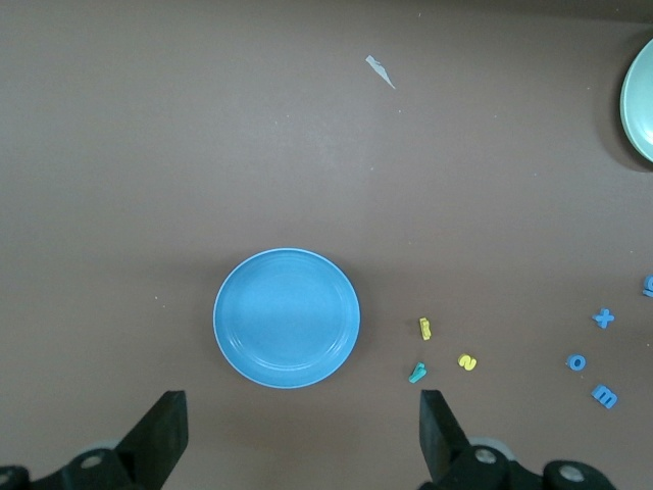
The blue plate at [286, 317] and the point at [296, 44] are 36.9 cm apart.
From the viewpoint of this photo, the blue plate at [286, 317] is 55.9 cm away.
In this image, the depth of the point at [296, 44] is roughly 51.6 cm.
The distance between the camera and the point at [386, 123] comes out to 53.8 cm.
Of the point at [159, 410] and the point at [459, 202], nearest the camera position is the point at [159, 410].
The point at [159, 410] and the point at [72, 429] are 57.1 cm apart.
The picture puts the point at [448, 328] at a depth of 58.3 cm.
The vector from the point at [448, 328] to the point at [386, 123] has a length of 30.8 cm.
